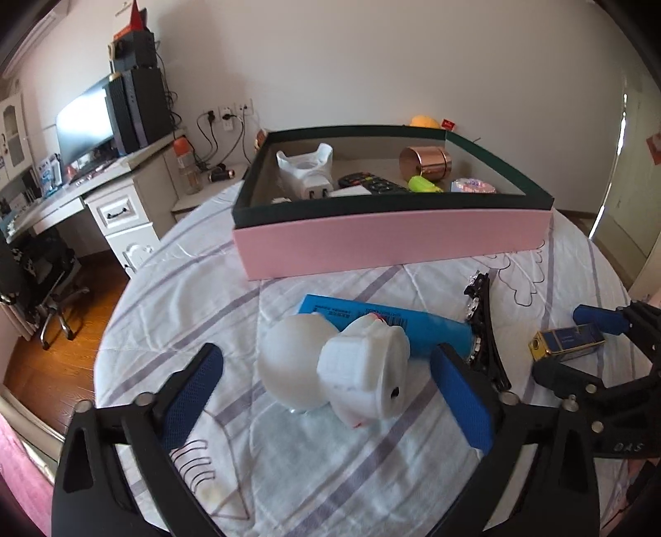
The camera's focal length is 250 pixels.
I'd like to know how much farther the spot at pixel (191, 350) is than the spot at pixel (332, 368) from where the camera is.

5.1 centimetres

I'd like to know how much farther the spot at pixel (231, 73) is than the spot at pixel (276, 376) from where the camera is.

76.7 centimetres

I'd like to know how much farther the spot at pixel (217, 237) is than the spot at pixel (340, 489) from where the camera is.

14.5 centimetres

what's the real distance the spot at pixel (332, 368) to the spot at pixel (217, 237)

18.7 centimetres

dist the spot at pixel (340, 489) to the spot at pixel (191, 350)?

11.6 centimetres

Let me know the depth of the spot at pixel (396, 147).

34.3 centimetres

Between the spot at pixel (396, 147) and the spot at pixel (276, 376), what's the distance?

36.0 centimetres

